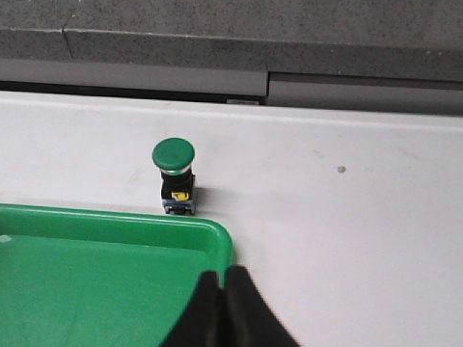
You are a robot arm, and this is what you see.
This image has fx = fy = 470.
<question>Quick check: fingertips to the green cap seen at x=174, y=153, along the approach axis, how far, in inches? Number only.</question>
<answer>12.0</answer>
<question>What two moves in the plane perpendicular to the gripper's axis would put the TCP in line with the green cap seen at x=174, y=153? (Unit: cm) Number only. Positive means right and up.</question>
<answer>-4.5, -5.9</answer>
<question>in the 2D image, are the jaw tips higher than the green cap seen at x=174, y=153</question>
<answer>no</answer>
